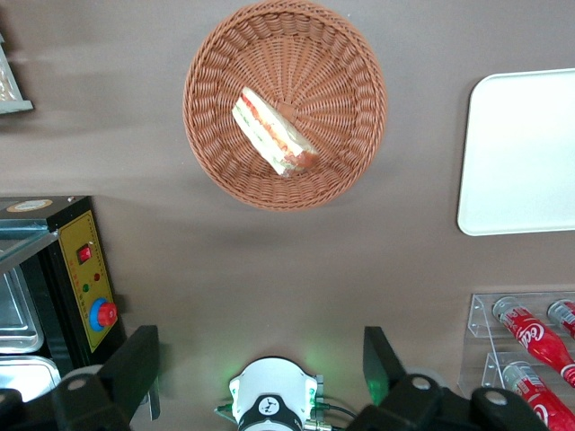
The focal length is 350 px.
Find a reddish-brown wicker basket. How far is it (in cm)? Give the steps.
Position in the image: (225, 171)
Edge pixels: (182, 105), (386, 105)
Apparent size = 386 − 182 = 204 px
Physical size ≈ 29.3 cm
Distance = focal length × physical size / apparent size = 350 × 29.3 / 204 = 50.3 cm
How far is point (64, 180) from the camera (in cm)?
60.1
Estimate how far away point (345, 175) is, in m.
0.54
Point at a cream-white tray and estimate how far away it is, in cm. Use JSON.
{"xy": [521, 153], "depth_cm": 57.1}
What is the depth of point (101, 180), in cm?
60.0
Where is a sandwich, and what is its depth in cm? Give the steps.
Position in the image: (271, 135)
Edge pixels: (254, 148), (285, 118)
Apparent size = √((285 − 254)² + (148 − 118)²) = 43 px
Physical size ≈ 5.9 cm
Distance = focal length × physical size / apparent size = 350 × 5.9 / 43 = 48.0 cm
